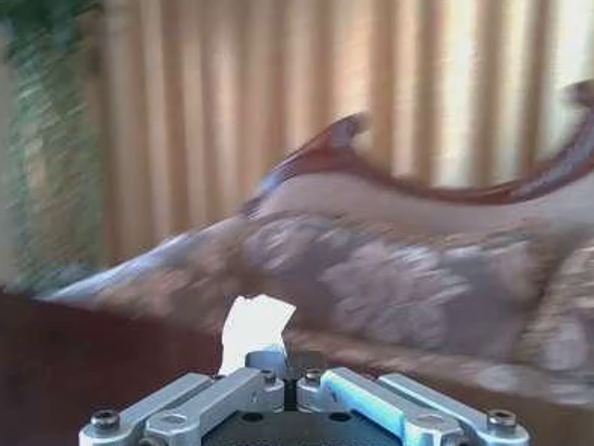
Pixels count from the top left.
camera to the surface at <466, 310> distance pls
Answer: 51.3 in or so.
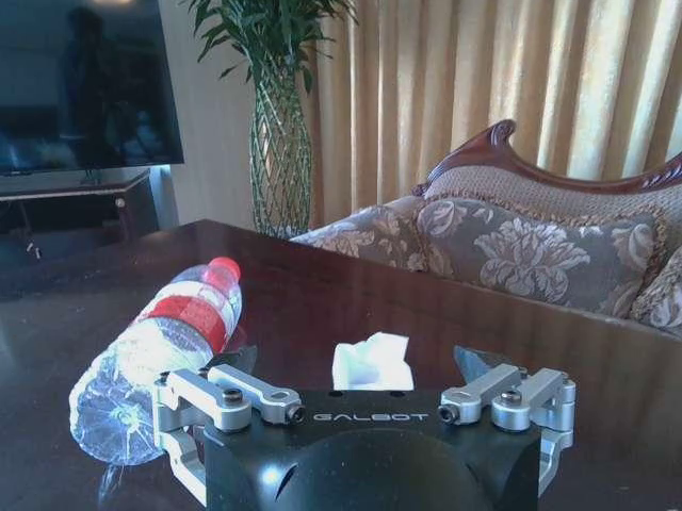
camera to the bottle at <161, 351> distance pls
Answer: 9.3 in or so.
